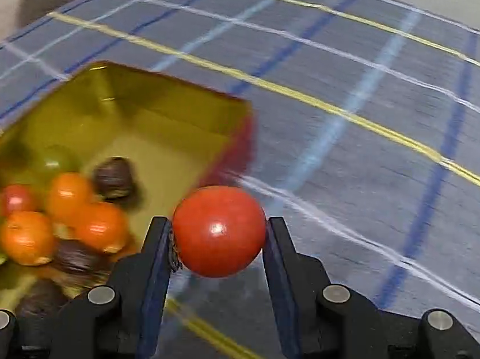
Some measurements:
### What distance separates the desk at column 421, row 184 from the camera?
244 millimetres

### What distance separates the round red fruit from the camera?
102 millimetres

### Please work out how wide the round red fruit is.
29 millimetres

